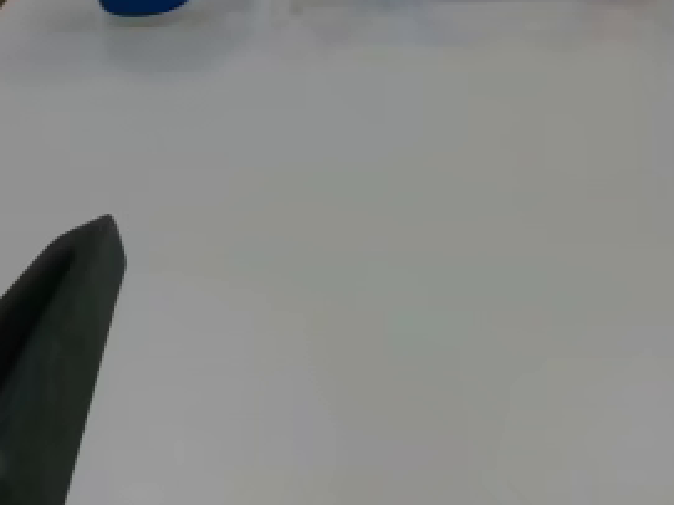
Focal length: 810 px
depth to the spot at (294, 454) - 26.8 cm
distance camera to the spot at (384, 143) - 40.5 cm
sensor-to-spot at (254, 409) distance - 28.3 cm
depth to the spot at (277, 103) - 44.0 cm
the spot at (252, 424) z distance from camera - 27.8 cm
the spot at (138, 210) depth (from camera) - 37.3 cm
the spot at (294, 454)–the spot at (254, 409) distance - 2.4 cm
